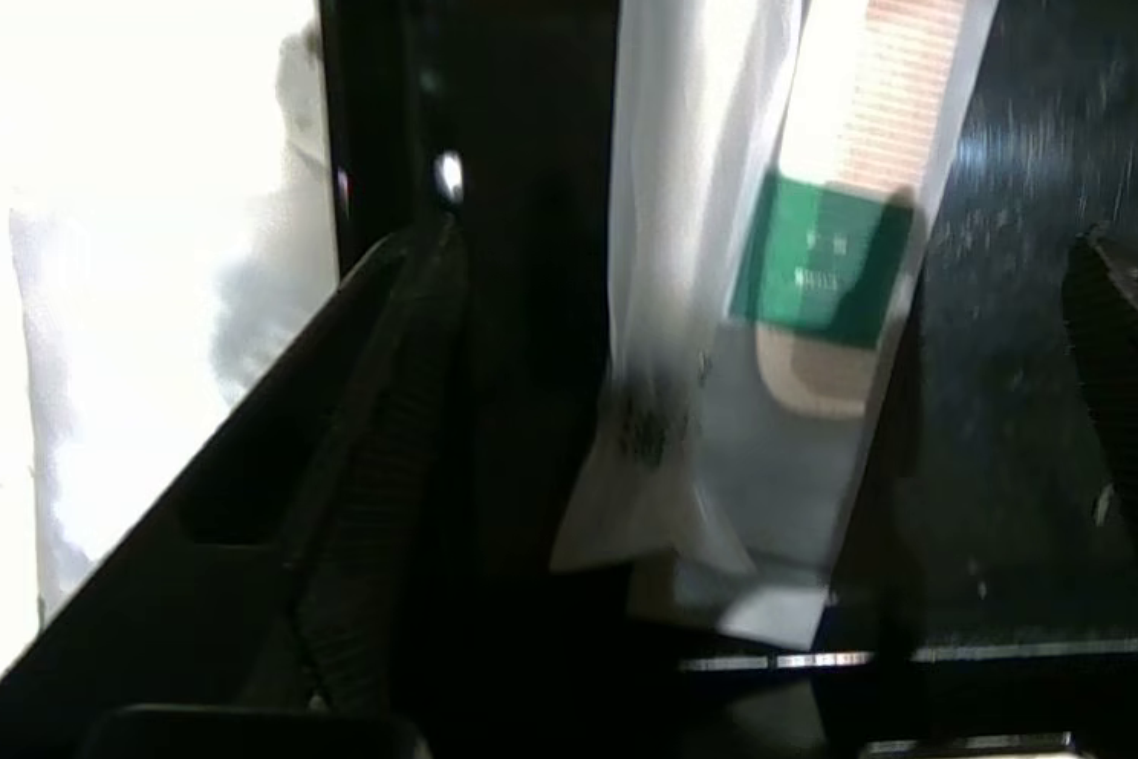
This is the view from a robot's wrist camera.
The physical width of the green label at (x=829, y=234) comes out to 0.03 m.
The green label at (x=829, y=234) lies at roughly 0.19 m from the camera.
